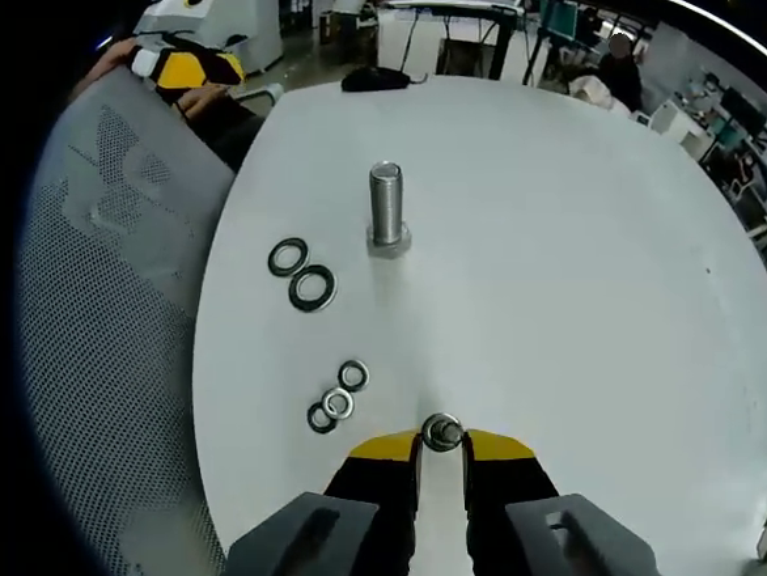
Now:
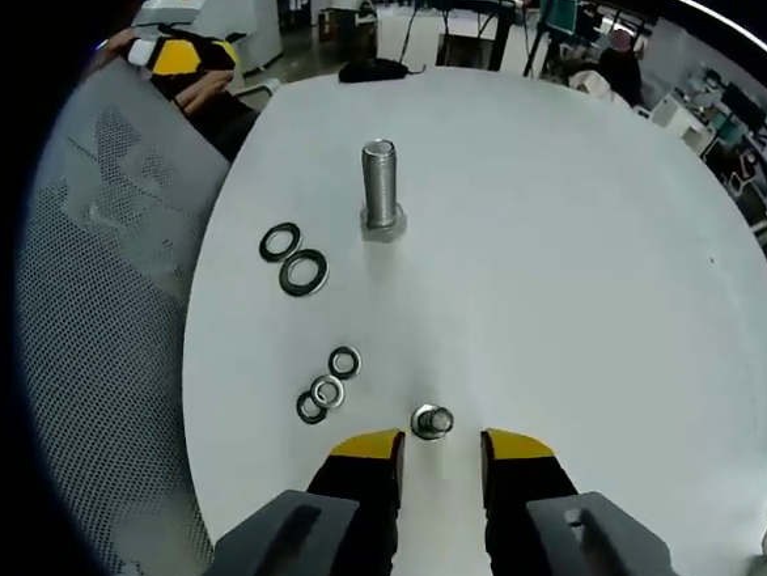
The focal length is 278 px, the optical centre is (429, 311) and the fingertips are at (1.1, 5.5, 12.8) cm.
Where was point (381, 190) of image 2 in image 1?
[388, 211]
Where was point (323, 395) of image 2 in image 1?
[332, 406]
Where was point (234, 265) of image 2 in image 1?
[243, 279]
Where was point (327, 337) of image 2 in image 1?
[336, 351]
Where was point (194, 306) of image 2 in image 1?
[202, 318]
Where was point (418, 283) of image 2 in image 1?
[422, 299]
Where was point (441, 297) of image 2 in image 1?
[445, 312]
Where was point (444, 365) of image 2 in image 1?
[446, 377]
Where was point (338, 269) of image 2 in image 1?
[345, 284]
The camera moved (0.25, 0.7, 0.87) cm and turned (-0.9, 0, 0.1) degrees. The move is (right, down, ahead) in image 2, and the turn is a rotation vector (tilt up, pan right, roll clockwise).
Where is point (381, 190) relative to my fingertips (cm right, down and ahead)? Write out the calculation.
Match in image 1: (388, 211)
Lens distortion: too large to triangulate
Depth ≈ 15.2 cm
Right of the camera ≈ -2.9 cm
Down from the camera ≈ -7.1 cm
From the fingertips = (right, down, depth) − fingertips = (-2.9, -7.1, 15.2) − (1.1, 5.5, 12.8) = (-4.0, -12.6, 2.4) cm
Between the fingers? no
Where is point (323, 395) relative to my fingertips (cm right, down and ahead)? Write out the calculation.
Match in image 1: (332, 406)
Lens distortion: small
With the camera's turn undone = (332, 406) rotated by (0.9, 0, -0.1) degrees = (333, 401)
Shift in x = 333 − 323 = 10 px
Pixels from centre = 333 − 429 = -96 px
Depth = (focal length × move right − pixels from centre × move ahead) / shift = (278 × 0.25 − (-96) × 0.87) / 10 = (69.5 − (-83.52)) / 10 = 153.02 / 10 = 15.3 cm
Right of the camera ≈ -6.4 cm
Down from the camera ≈ 5.1 cm
From the fingertips = (right, down, depth) − fingertips = (-6.4, 5.1, 15.3) − (1.1, 5.5, 12.8) = (-7.5, -0.4, 2.5) cm
Between the fingers? no
